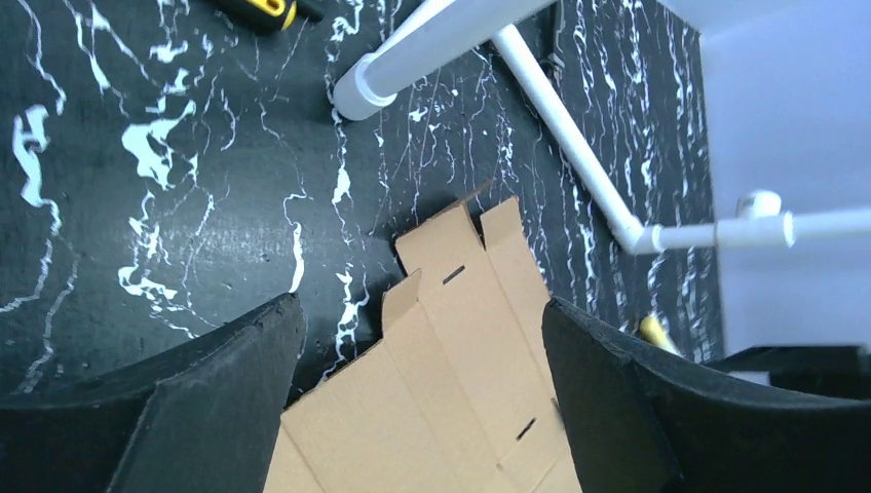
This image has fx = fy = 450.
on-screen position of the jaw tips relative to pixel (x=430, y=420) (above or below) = above
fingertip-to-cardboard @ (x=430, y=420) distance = 25cm
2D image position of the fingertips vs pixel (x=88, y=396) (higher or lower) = higher
